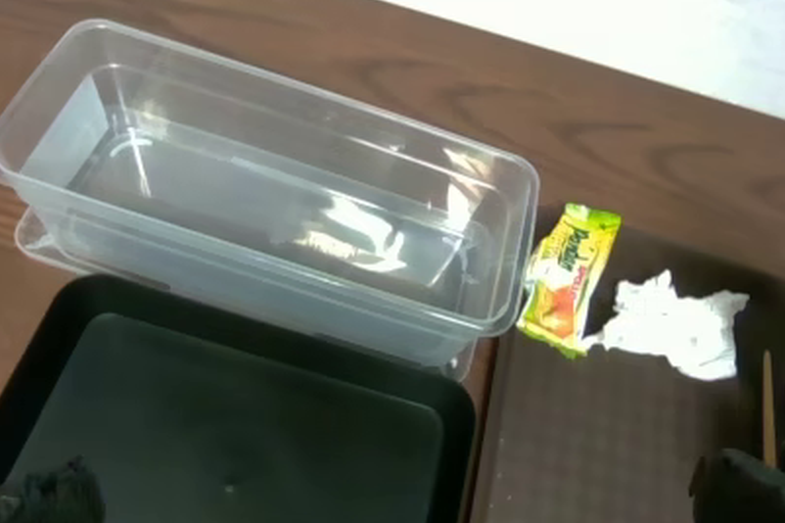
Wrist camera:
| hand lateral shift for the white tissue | 0.206 m to the right. |
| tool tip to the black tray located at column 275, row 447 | 0.326 m. |
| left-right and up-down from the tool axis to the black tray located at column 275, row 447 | 0.075 m to the left; 0.210 m down. |
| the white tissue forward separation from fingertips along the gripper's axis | 0.339 m. |
